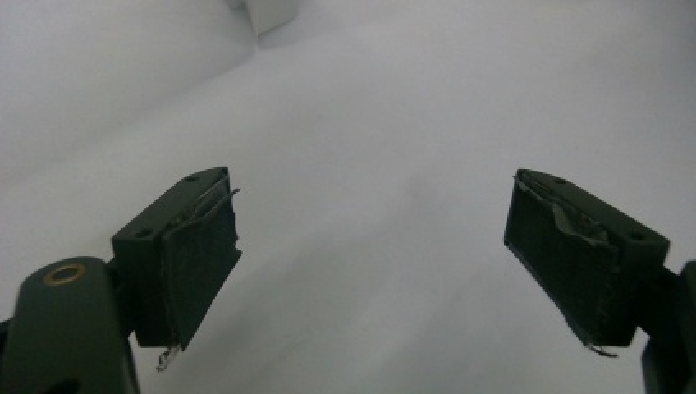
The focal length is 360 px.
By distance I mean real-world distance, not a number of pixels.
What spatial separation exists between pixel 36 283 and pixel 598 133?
22.3 cm

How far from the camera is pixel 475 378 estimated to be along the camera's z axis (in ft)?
0.39

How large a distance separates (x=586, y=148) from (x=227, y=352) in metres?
0.18

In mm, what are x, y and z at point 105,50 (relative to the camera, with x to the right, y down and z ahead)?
(-120, -73, 175)

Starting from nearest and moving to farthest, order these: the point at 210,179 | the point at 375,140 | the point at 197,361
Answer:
the point at 210,179 < the point at 197,361 < the point at 375,140

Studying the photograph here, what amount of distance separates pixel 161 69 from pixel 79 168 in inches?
2.41

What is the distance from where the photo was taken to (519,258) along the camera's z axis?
9.6cm

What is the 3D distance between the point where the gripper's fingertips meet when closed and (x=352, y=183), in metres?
0.04

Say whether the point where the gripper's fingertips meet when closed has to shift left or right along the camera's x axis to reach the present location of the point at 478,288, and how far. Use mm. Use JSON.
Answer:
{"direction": "right", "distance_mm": 39}

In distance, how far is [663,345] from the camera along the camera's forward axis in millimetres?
61

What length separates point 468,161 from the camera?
0.537 ft

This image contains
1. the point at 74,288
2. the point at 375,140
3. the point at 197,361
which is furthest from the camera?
the point at 375,140

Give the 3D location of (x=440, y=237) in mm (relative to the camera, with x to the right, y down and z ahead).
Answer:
(37, 16, 143)

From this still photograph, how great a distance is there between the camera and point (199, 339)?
0.383 ft

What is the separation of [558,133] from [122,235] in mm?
190

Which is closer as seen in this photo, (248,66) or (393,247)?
(393,247)

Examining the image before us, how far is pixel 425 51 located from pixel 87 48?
0.17m

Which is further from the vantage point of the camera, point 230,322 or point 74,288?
point 230,322

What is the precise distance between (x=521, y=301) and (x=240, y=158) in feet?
0.41

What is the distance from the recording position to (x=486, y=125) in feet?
0.58

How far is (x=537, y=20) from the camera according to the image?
224 mm

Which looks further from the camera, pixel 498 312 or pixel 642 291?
pixel 498 312

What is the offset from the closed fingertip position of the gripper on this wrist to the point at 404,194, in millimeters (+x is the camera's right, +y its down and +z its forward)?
(14, -3, 40)

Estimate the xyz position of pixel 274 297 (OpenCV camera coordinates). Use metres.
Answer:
(-0.026, 0.036, 0.125)

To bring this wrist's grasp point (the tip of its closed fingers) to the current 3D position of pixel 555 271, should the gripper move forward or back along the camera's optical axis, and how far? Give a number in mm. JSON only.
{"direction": "back", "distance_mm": 30}

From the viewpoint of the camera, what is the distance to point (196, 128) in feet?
0.52

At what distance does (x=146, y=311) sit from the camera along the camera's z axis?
0.225 ft
